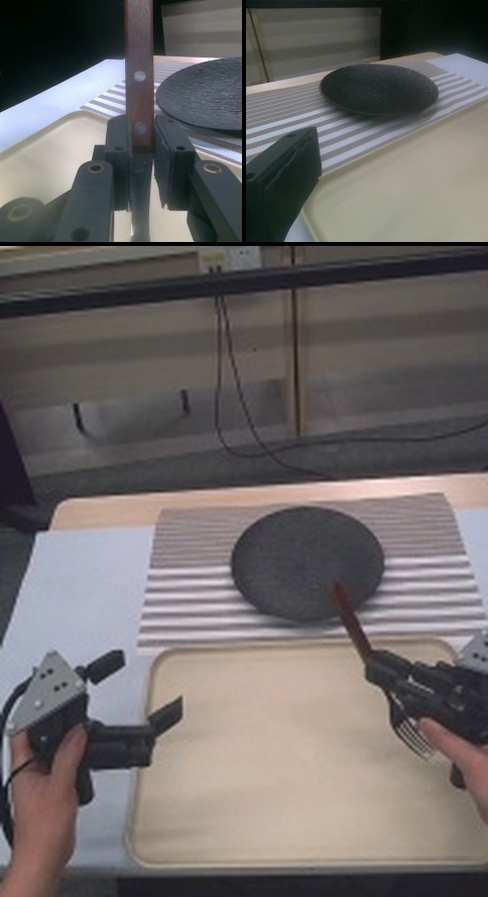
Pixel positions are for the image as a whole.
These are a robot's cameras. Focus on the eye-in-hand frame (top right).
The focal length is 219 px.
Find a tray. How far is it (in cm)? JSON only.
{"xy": [449, 166], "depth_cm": 26.3}
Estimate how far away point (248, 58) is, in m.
1.225
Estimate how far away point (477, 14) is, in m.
1.020
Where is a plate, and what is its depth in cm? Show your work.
Position in the image: (379, 91)
Edge pixels: (320, 87), (437, 92)
Apparent size = √((437 - 320)² + (92 - 87)²) = 117 px
Real size ≈ 20.2 cm
Distance from the camera = focal length × real size / apparent size = 219 × 20.2 / 117 = 37.8 cm
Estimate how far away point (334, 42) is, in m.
1.533
